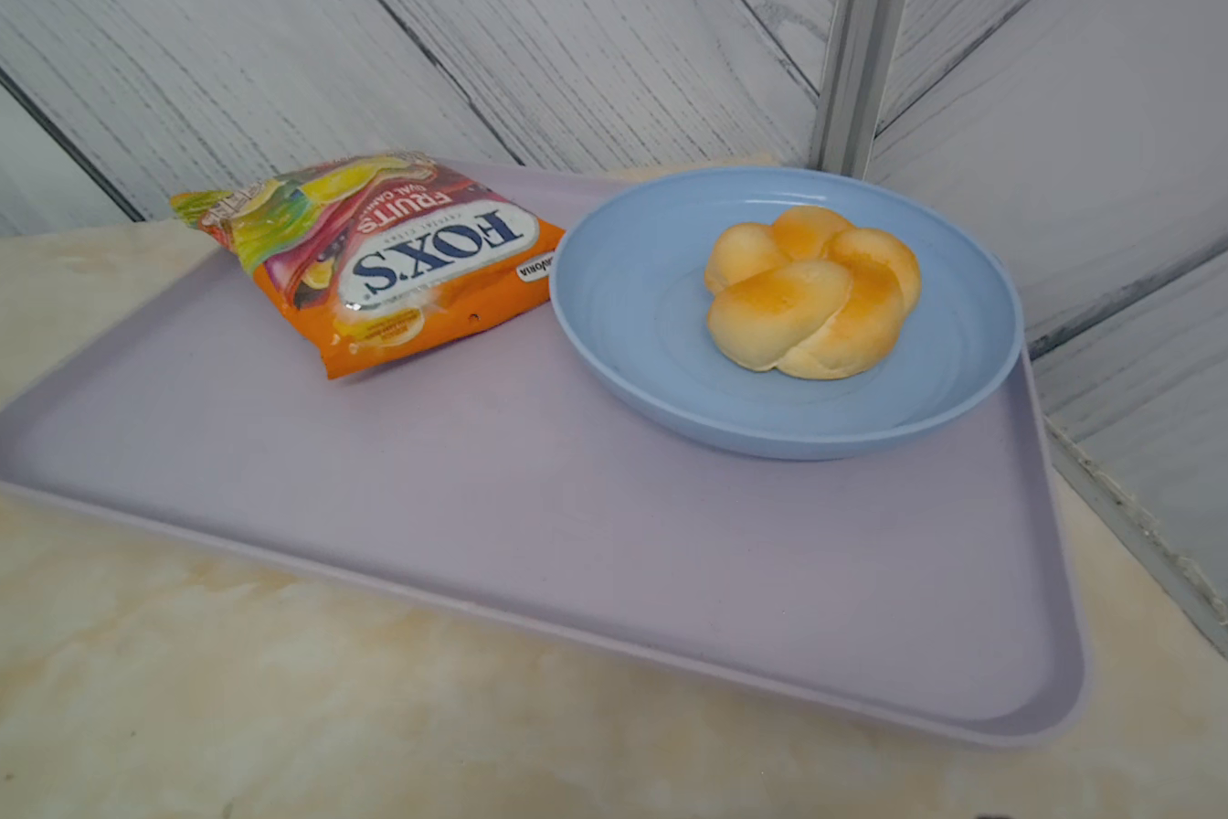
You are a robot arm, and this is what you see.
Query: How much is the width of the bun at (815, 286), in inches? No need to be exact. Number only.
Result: 3
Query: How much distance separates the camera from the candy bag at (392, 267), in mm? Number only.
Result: 241
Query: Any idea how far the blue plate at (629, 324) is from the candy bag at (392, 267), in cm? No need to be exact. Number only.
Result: 10
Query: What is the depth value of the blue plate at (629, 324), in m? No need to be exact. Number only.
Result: 0.25
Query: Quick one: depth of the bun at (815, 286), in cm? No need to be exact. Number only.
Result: 23
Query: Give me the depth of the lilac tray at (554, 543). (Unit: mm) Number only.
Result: 196
